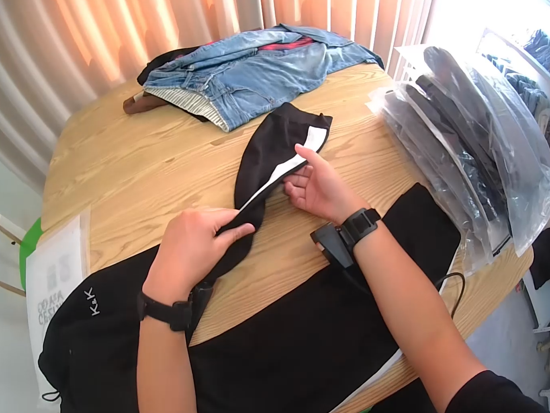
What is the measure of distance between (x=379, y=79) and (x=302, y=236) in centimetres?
56.0

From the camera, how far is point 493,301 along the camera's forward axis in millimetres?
303

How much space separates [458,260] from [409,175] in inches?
7.58

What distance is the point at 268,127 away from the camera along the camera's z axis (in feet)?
1.68

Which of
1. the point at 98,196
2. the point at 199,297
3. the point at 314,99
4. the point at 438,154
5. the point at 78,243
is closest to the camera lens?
the point at 199,297

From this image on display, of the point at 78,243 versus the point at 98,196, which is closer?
the point at 78,243

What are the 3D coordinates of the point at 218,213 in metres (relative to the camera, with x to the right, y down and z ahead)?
(-0.065, 0.007, 0.279)

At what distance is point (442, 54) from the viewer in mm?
287

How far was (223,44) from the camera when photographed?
2.052 feet

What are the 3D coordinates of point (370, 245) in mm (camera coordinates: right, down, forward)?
(132, 53, 321)

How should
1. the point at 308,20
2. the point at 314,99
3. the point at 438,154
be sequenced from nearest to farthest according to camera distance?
1. the point at 438,154
2. the point at 314,99
3. the point at 308,20

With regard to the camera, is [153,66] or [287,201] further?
[153,66]

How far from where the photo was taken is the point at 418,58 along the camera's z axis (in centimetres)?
33.2

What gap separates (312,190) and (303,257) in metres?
0.11

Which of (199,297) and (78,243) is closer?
(199,297)

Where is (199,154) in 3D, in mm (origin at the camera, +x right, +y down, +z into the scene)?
(-163, -114, 513)

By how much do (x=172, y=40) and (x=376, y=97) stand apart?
0.80 m

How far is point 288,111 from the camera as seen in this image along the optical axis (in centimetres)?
54.4

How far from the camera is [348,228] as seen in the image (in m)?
0.34

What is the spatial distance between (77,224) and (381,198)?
661 millimetres

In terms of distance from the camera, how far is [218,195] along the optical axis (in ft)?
1.49

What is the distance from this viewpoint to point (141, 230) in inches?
16.84

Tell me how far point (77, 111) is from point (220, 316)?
997 mm
